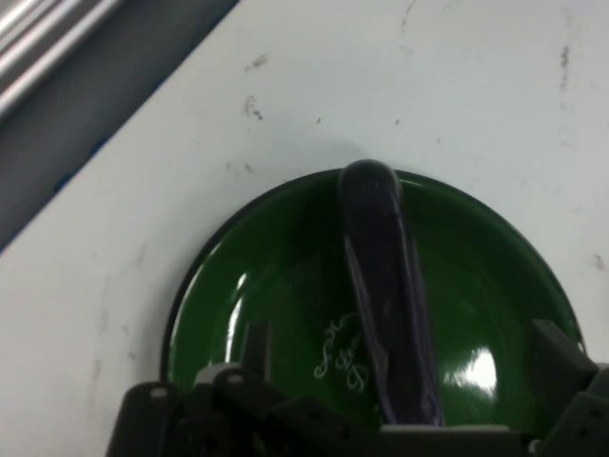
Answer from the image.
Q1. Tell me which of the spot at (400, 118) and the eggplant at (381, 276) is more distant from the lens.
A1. spot at (400, 118)

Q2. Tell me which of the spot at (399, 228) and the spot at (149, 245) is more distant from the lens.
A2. spot at (149, 245)

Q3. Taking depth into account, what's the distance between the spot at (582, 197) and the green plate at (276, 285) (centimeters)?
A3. 20.9

